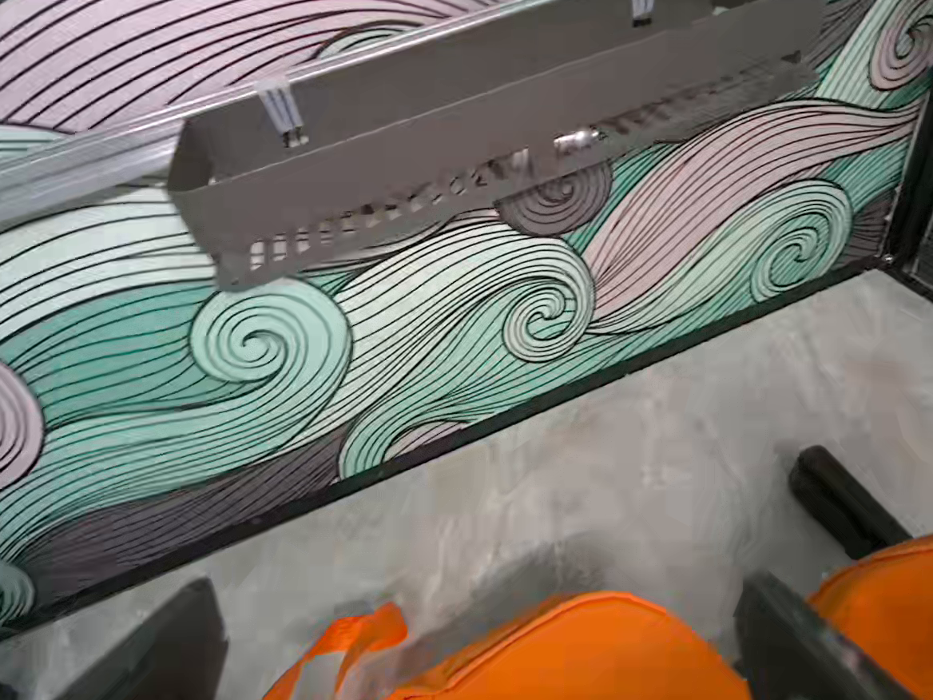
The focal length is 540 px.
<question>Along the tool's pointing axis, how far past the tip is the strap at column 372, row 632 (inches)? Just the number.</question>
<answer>8.6</answer>
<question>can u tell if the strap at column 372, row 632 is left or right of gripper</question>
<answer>left</answer>
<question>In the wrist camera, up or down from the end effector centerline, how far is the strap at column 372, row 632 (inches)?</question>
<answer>14.1 down</answer>
